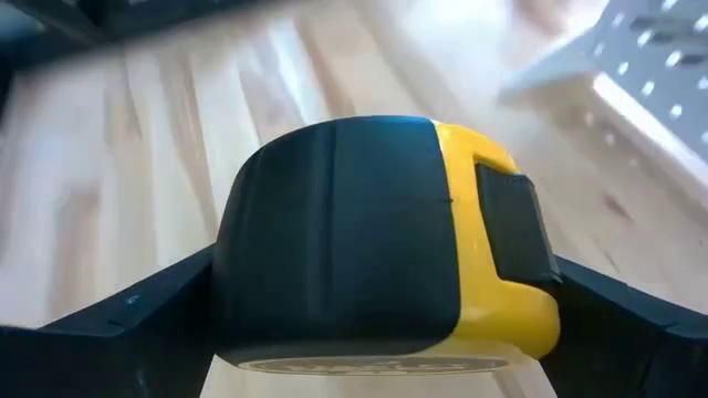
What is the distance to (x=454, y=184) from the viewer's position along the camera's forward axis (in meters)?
0.072

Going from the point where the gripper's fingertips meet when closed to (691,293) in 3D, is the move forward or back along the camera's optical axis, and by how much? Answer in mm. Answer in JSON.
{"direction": "forward", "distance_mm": 97}

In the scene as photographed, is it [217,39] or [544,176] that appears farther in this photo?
[217,39]

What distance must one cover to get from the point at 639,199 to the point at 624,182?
0.015m

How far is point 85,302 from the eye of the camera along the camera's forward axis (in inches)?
9.54

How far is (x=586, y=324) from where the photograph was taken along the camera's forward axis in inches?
2.94

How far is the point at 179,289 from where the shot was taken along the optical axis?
0.073m

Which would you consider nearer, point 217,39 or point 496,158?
point 496,158

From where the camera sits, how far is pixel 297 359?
7.2 cm

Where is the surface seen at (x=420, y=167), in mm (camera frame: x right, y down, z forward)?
(14, -6, 73)

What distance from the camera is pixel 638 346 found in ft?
0.208

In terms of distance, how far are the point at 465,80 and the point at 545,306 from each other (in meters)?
0.282

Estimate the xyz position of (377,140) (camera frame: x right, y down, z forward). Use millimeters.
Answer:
(5, -12, 76)

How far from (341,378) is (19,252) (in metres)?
0.261

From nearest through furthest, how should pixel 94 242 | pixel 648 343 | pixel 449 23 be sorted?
pixel 648 343 → pixel 94 242 → pixel 449 23

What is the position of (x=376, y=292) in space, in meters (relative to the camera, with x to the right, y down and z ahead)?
(0.004, 0.017, 0.063)

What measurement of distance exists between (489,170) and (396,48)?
1.002ft

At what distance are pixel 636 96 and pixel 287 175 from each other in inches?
12.54

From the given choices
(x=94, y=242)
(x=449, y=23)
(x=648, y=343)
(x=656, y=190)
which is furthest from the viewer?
(x=449, y=23)

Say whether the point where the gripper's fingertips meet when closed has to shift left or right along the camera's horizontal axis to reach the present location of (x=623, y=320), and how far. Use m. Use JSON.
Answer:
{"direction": "right", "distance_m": 0.040}

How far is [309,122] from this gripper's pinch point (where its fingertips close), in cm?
22.2

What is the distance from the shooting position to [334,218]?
70 millimetres

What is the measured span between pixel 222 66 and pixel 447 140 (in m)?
0.344

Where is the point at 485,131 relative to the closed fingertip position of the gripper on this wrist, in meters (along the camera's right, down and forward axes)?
(0.095, -0.071, 0.175)

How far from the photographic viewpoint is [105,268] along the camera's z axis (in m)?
0.255

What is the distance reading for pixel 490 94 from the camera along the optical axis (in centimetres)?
30.4

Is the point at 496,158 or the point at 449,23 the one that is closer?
the point at 496,158
